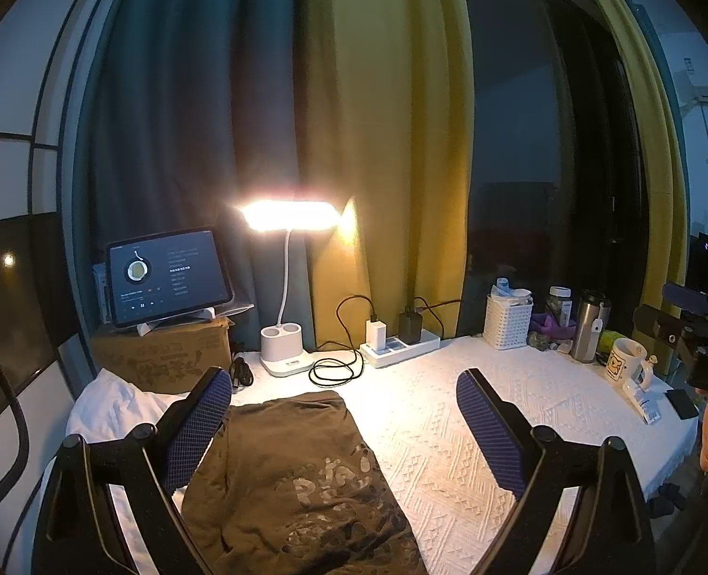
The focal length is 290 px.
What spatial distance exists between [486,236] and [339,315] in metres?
0.46

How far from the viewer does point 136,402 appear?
1.047 feet

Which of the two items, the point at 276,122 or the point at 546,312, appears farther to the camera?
the point at 546,312

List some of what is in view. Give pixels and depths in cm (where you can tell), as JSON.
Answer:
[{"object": "mug", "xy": [627, 362]}, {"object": "coiled black cable", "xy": [337, 370]}, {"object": "brown shirt", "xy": [299, 488], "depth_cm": 27.7}, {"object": "white basket", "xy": [507, 320], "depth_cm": 61.9}, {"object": "tablet", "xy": [167, 276], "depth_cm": 47.1}, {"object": "steel flask", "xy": [589, 328], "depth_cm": 49.6}]

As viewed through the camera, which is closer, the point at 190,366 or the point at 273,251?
the point at 190,366

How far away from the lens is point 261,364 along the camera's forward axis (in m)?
0.60

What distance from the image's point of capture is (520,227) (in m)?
0.81

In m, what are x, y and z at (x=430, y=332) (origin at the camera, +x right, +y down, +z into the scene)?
(0.195, 0.114, 0.709)

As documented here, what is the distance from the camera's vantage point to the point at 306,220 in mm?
523

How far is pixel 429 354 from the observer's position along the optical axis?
652 mm

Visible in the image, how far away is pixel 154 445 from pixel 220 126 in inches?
22.24

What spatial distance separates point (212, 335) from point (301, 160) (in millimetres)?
372

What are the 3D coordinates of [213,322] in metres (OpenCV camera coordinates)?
(-0.253, 0.064, 0.477)

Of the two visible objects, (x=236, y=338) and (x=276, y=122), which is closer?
(x=276, y=122)

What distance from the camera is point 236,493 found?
0.842 ft

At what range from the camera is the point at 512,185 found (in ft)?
2.52

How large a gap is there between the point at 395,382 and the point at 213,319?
36.9cm

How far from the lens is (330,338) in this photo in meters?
0.67
